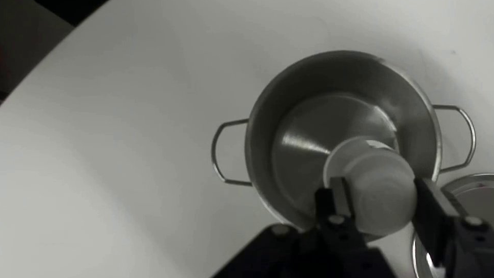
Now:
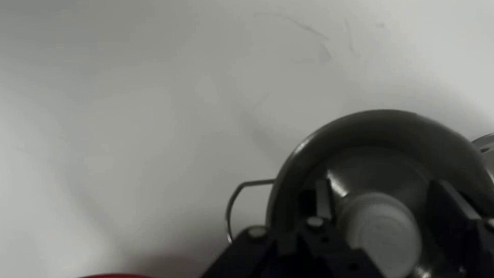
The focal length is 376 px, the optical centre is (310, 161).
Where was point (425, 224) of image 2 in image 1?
moved
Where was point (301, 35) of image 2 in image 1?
hidden
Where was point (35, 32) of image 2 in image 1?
[133, 82]
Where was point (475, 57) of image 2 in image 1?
out of view
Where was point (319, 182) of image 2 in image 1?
moved
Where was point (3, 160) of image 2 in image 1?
[121, 202]
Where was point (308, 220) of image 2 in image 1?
on the gripper
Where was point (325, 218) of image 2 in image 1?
on the gripper
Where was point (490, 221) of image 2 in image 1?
on the gripper
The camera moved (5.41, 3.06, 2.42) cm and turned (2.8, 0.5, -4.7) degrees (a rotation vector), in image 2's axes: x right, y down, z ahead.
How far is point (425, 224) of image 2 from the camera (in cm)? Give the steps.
Match in image 1: it moved, so can't triangulate
Depth: about 17.5 cm
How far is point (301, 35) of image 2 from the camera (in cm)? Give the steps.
Match in image 1: hidden, so can't triangulate
Depth: about 23.1 cm
